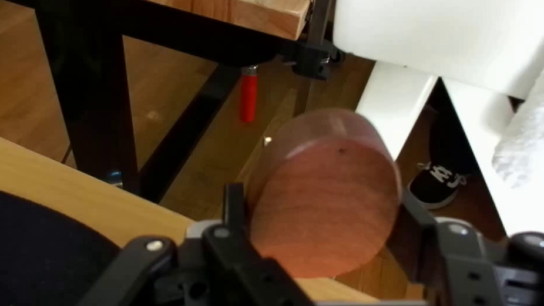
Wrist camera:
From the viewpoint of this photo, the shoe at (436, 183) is 137.7 cm away.
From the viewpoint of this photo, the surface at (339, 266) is 16.6 cm away.
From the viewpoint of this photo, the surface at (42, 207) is 15.8 cm away.
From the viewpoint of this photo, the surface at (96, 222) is 21.7 cm away.
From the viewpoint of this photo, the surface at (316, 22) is 49.0 cm away.
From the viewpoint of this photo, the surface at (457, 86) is 22.9 cm away.
